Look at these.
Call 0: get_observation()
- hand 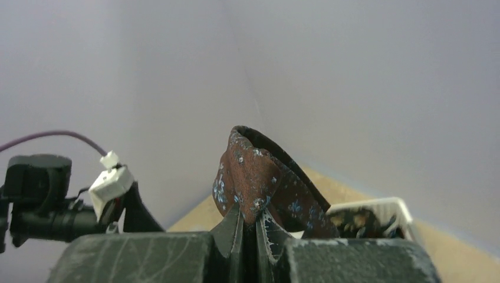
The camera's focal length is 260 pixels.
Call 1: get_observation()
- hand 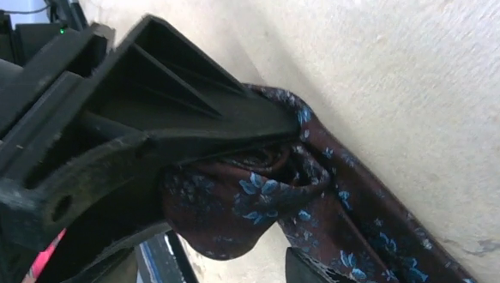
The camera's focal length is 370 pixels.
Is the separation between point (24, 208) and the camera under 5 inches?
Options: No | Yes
Yes

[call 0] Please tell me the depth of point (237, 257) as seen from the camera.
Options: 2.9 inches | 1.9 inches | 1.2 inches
2.9 inches

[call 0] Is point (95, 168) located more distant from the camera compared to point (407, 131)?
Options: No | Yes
Yes

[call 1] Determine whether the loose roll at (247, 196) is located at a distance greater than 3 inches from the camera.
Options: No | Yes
Yes

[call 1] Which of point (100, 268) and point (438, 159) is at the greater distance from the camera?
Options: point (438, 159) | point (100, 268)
point (438, 159)

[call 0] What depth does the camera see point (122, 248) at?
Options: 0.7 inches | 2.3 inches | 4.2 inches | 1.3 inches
1.3 inches

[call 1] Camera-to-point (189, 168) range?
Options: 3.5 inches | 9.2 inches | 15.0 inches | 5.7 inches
5.7 inches

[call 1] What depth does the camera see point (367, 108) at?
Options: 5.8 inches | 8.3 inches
5.8 inches

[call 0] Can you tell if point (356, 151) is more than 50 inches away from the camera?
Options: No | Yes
No

